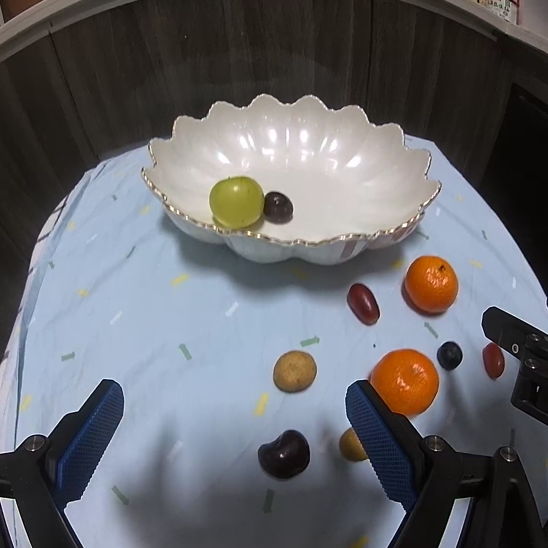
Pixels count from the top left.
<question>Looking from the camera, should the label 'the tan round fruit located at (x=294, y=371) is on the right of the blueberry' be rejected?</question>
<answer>Yes</answer>
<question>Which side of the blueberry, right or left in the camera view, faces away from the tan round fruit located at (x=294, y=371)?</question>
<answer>Right</answer>
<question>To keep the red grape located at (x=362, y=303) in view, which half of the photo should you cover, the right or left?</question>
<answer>Left</answer>
